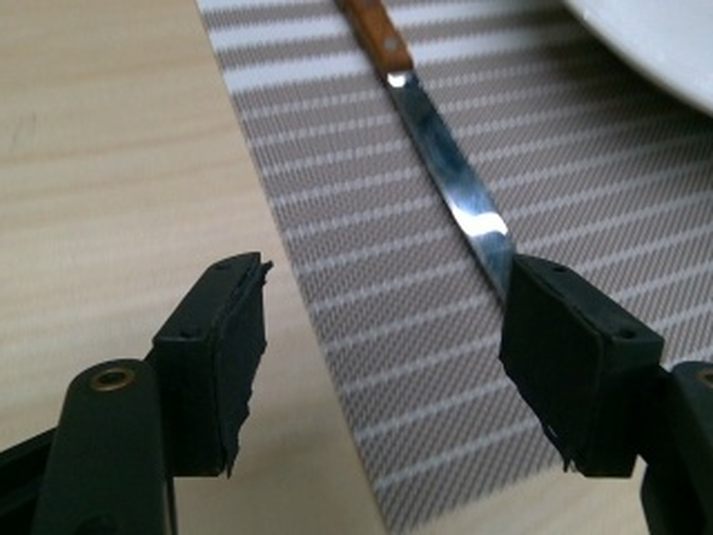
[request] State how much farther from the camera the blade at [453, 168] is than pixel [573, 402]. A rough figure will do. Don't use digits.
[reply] Nine centimetres.
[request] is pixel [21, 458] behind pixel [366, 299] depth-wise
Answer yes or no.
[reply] No.
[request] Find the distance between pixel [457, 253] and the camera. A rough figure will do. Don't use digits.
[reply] Sixteen centimetres.
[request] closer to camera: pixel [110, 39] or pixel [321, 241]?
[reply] Pixel [321, 241].
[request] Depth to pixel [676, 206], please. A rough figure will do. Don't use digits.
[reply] Eighteen centimetres.
